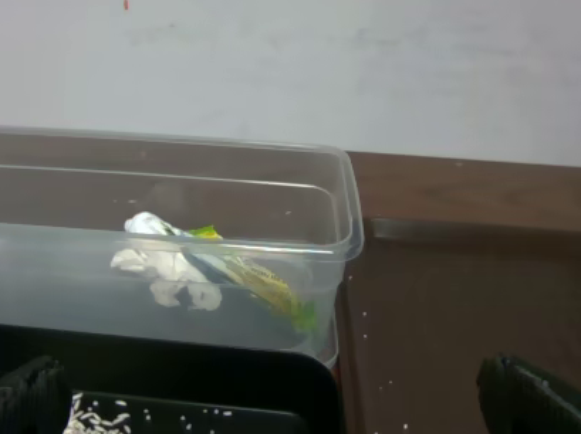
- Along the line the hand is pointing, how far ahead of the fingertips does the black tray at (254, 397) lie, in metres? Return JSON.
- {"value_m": 0.127}
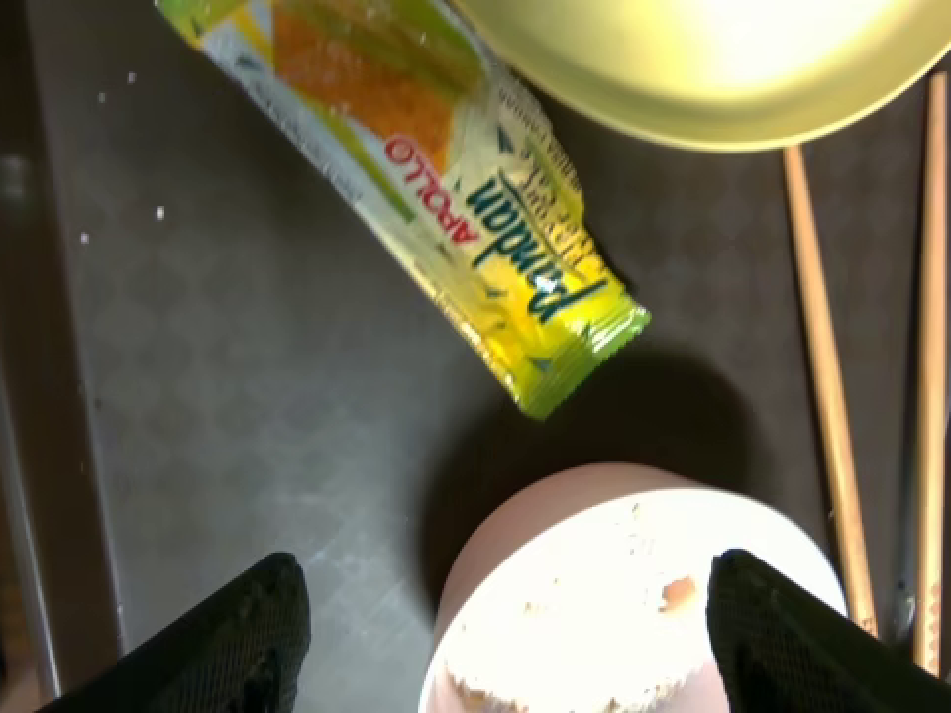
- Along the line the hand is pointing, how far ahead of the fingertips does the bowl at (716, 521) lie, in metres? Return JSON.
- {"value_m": 0.068}
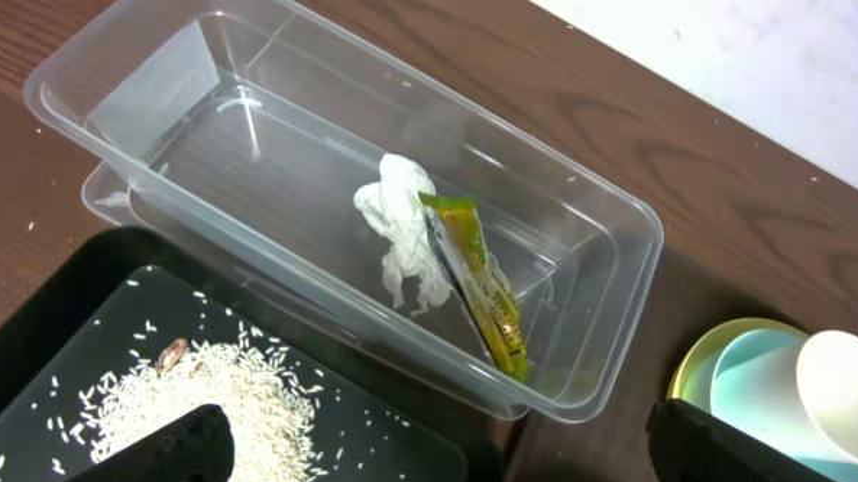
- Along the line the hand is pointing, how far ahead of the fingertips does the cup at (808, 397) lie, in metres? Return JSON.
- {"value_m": 0.130}
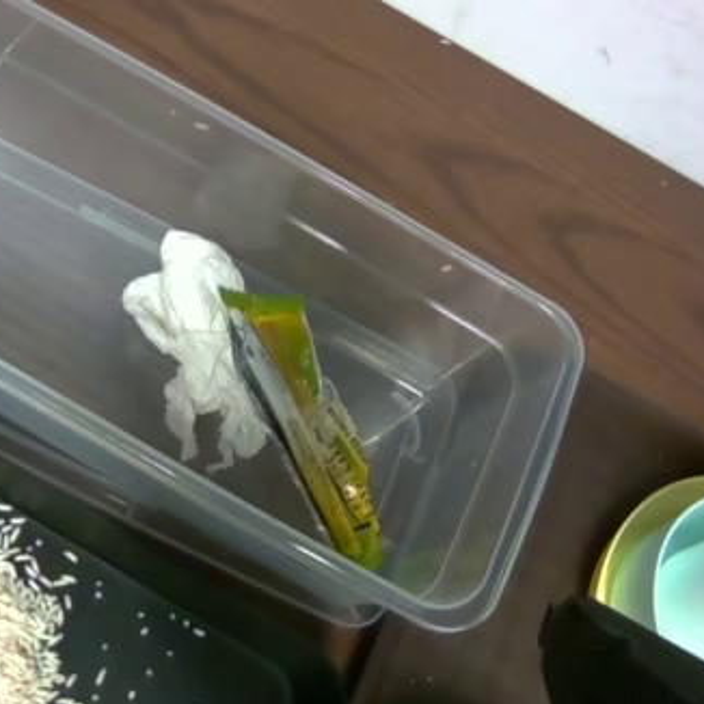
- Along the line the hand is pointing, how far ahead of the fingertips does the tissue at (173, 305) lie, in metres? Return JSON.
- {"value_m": 0.221}
